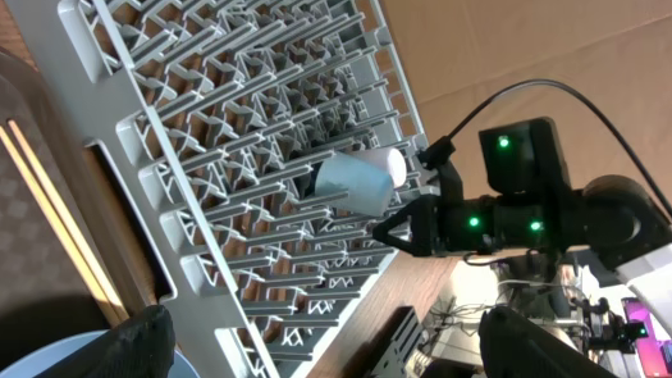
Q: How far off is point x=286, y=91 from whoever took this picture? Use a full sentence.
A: The distance between the lens and point x=286, y=91 is 566 millimeters.
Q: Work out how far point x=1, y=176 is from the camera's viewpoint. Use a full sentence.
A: The z-distance from the camera to point x=1, y=176 is 298 millimeters.
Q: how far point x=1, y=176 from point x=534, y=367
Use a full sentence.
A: From point x=1, y=176 to point x=534, y=367 it is 360 millimeters.
